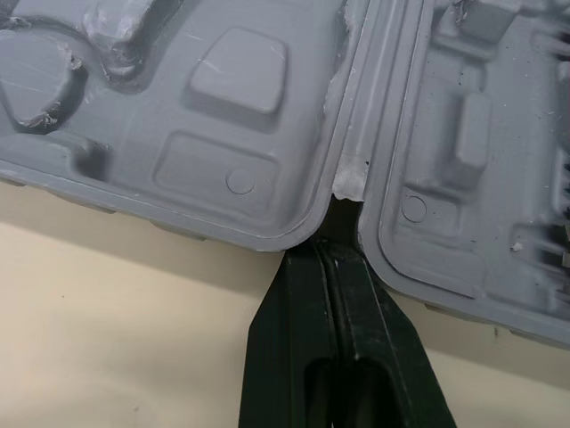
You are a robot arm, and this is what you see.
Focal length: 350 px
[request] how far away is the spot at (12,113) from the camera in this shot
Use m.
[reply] 0.091 metres
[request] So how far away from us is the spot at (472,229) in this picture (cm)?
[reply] 10.4 centimetres
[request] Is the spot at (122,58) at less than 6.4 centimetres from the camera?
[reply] No
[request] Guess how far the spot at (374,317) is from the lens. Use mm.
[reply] 62 millimetres
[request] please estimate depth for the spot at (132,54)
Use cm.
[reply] 10.0 centimetres
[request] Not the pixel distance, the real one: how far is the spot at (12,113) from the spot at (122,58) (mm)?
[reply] 32 millimetres
